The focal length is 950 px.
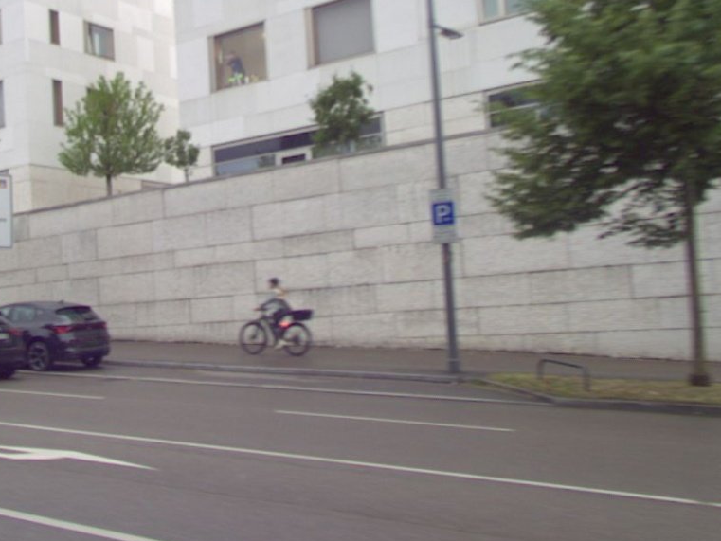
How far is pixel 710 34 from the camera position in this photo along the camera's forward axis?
45.6ft

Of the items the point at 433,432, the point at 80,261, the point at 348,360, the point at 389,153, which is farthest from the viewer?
the point at 80,261

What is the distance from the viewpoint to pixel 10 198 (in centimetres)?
2430

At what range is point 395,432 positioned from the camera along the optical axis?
10.8 metres

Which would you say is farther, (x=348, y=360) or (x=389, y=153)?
(x=389, y=153)

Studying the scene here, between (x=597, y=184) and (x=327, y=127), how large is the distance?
39.9ft

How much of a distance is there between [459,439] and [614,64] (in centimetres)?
583

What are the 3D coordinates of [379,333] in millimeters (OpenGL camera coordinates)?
(375, -1473, -23671)

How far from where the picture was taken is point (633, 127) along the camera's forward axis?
14.8 m

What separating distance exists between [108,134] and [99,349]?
54.2ft

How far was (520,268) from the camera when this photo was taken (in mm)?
22194

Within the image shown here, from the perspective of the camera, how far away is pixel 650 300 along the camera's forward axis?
21.0 metres

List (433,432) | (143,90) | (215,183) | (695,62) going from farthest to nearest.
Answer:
1. (143,90)
2. (215,183)
3. (695,62)
4. (433,432)

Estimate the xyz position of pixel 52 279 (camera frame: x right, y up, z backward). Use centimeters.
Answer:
(-976, -30, -2893)

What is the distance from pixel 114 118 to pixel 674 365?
21.7 meters

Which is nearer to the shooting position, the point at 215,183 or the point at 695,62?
the point at 695,62

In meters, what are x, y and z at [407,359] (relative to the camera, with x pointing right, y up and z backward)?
(1.03, -2.06, -23.23)

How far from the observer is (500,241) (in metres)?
22.4

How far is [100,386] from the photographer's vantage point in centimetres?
1718

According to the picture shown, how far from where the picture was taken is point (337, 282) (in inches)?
953

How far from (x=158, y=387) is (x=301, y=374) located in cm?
293

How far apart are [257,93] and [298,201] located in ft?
25.2

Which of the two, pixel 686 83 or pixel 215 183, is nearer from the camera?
pixel 686 83
